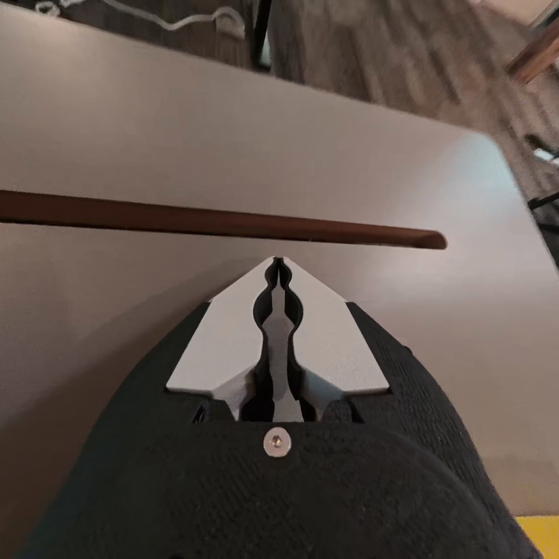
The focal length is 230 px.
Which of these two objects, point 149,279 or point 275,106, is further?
point 275,106

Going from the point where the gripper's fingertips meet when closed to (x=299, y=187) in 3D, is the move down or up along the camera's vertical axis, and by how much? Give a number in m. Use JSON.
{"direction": "up", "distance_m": 0.064}

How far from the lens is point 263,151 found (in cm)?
19.8

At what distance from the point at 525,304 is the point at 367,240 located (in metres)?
0.177

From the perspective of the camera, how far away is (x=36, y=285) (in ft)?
0.405

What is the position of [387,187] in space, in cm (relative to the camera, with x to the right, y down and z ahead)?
(10.5, -8.9, 22.7)

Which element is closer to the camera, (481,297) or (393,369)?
(393,369)

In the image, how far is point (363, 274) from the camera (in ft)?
0.610

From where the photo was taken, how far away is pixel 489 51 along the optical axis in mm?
2262

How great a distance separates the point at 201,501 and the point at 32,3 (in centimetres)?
182.8

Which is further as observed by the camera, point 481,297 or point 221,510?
point 481,297

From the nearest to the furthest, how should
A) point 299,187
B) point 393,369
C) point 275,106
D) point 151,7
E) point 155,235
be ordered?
point 393,369 < point 155,235 < point 299,187 < point 275,106 < point 151,7

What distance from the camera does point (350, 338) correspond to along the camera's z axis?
80mm

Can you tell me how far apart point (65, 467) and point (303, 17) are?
2287 mm

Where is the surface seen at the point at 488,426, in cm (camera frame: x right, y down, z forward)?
(15.5, 10.9, 17.4)

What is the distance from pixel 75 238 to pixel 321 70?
178.3cm

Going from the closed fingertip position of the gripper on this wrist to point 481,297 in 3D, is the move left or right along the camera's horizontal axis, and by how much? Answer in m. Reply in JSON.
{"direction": "right", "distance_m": 0.186}

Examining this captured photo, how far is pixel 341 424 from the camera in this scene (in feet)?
0.174

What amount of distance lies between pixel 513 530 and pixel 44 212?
217 mm

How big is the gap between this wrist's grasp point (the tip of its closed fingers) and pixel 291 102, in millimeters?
175

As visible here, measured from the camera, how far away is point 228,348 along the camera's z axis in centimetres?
7.7

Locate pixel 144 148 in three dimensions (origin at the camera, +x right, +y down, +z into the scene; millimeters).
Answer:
(-96, -93, 166)

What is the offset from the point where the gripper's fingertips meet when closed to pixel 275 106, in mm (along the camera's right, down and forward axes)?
(-4, -149, 65)

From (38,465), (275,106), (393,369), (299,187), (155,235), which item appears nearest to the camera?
(393,369)

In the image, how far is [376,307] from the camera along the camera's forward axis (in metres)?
0.180

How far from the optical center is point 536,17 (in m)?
2.850

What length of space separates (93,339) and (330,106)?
11.15 inches
